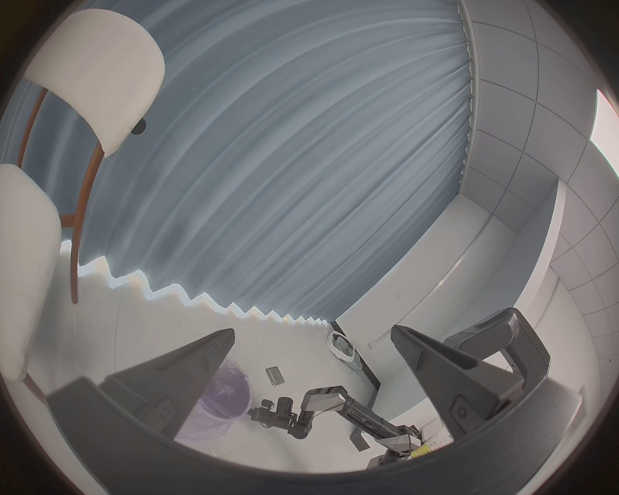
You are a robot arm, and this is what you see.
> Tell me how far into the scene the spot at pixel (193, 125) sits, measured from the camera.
35.7 cm or so.
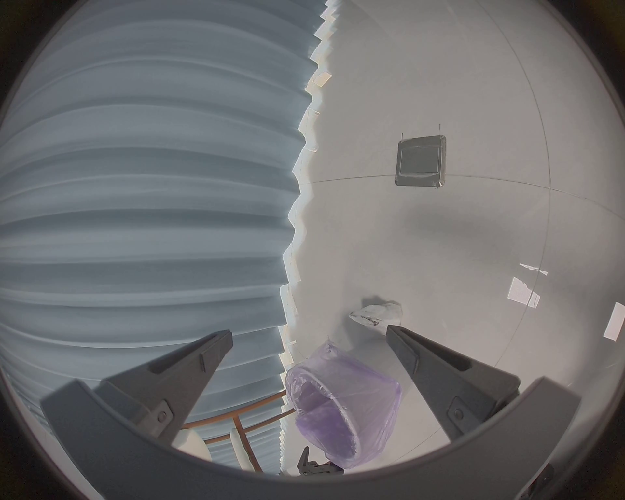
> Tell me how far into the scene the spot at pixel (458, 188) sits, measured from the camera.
25.3 cm or so.
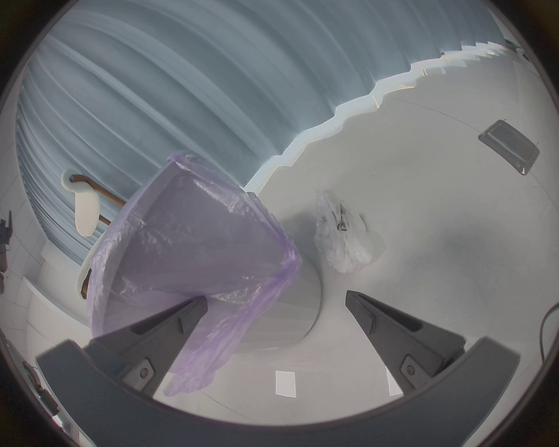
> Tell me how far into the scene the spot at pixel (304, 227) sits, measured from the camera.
32.2 cm or so.
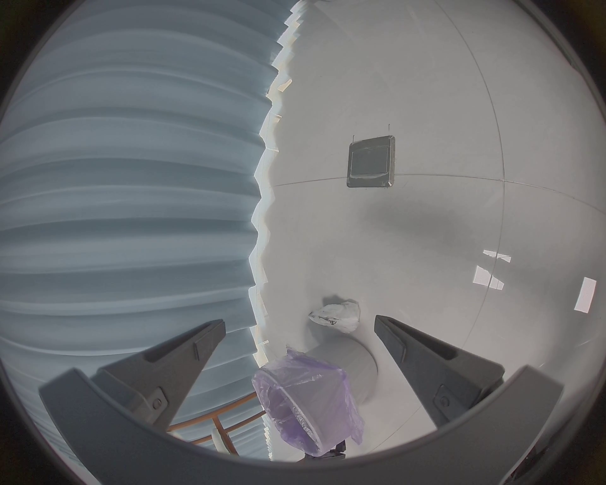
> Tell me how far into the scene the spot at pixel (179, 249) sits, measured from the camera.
51.4 cm or so.
